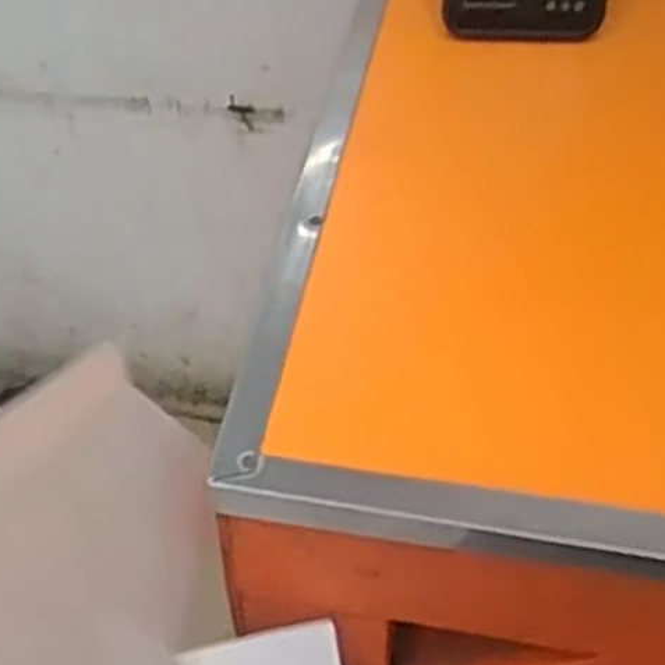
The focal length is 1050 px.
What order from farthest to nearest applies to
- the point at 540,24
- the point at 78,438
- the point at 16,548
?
the point at 540,24, the point at 78,438, the point at 16,548

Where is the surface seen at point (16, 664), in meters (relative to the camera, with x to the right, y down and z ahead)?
(-0.092, 0.096, 0.302)

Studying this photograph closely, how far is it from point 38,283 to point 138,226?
209mm

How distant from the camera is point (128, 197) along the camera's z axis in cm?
123.2

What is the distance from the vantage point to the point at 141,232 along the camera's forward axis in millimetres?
1264

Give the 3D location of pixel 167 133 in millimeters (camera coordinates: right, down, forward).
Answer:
(-185, -224, 1155)

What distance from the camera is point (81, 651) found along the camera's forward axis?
34.2 centimetres

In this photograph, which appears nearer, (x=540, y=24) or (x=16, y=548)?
(x=16, y=548)

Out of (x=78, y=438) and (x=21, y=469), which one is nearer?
(x=21, y=469)

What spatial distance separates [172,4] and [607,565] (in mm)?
845

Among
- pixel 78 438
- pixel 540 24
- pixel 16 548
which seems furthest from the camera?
pixel 540 24

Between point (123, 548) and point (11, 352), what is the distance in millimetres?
1178

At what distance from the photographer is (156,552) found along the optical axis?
38.6 cm

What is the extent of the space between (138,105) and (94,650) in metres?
0.877

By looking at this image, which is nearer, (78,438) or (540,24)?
(78,438)

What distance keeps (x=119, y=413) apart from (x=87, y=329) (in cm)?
108.8

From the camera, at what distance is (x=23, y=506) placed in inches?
12.10

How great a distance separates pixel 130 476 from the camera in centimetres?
36.7

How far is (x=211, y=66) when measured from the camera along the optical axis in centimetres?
108.7

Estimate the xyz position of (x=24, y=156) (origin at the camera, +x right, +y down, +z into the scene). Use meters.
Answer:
(-0.370, -0.211, 1.219)

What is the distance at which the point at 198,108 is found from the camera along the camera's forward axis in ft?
3.681

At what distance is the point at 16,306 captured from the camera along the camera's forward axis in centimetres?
142.1
